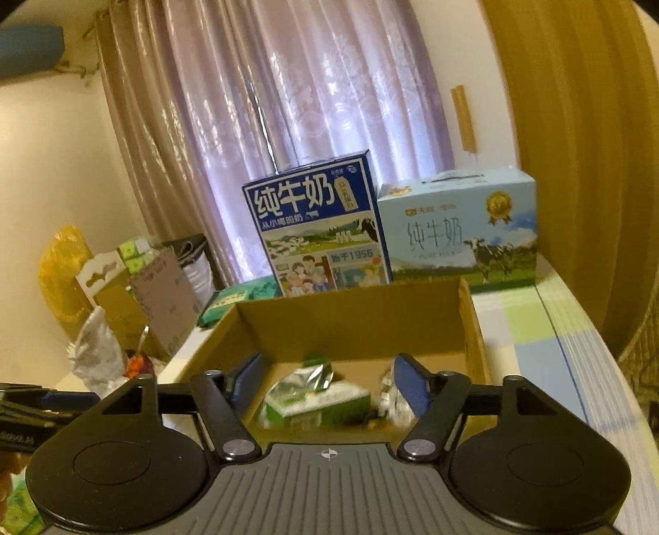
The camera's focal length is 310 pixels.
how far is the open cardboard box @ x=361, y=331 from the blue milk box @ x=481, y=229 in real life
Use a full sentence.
The direct distance between the blue milk box @ x=481, y=229 and the open cardboard box @ x=361, y=331 works out to 26.2 centimetres.
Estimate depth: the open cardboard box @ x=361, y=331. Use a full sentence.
The distance between the lens and the open cardboard box @ x=361, y=331 is 43.4 centimetres.
